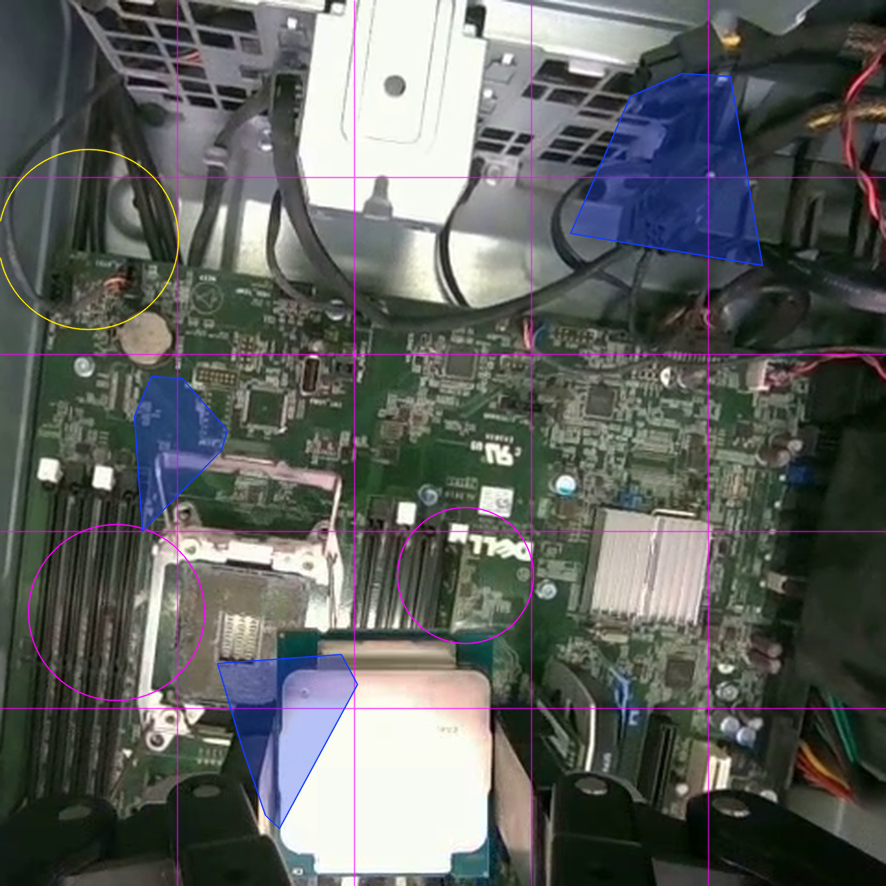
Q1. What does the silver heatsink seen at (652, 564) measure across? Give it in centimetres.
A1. 4.6 cm or so.

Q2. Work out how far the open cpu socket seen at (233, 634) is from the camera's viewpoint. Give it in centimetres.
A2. Estimated at 29.6 cm.

